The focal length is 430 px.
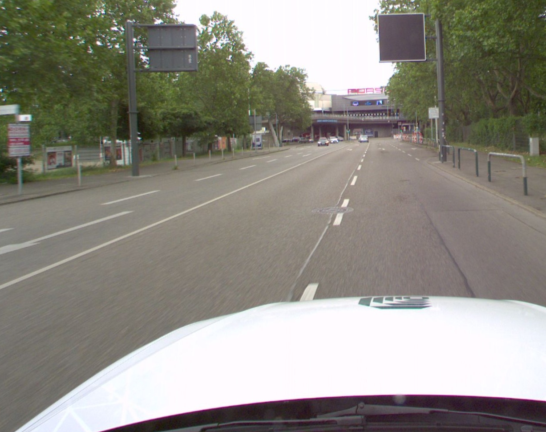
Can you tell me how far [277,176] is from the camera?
18.0 m

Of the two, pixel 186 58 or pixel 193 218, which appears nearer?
pixel 193 218

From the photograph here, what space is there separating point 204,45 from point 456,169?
32399 mm

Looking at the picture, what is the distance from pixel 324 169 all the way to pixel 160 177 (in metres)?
8.92

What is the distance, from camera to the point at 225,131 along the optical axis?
51668 mm

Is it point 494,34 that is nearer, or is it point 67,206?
point 67,206

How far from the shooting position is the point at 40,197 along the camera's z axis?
56.7 feet

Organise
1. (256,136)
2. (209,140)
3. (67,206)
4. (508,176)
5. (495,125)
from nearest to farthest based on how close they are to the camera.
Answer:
(508,176) < (67,206) < (495,125) < (209,140) < (256,136)

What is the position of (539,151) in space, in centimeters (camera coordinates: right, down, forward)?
(1325, -289, 1914)

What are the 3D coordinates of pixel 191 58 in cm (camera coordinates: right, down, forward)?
(-413, -805, 2313)

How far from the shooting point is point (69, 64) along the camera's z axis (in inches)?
679

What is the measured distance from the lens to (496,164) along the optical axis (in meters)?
16.3

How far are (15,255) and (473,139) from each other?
3912cm

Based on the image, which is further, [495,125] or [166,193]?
[495,125]

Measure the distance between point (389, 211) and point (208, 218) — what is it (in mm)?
3680

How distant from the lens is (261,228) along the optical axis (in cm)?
780

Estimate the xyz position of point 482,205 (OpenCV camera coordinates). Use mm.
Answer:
(4305, -111, 8345)

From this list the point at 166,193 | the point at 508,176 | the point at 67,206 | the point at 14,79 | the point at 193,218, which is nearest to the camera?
the point at 193,218

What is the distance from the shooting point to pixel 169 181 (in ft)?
67.0

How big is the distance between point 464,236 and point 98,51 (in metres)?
20.6

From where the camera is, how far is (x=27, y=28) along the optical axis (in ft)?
54.7

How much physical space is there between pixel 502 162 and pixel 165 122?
27524 mm

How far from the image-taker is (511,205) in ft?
26.3
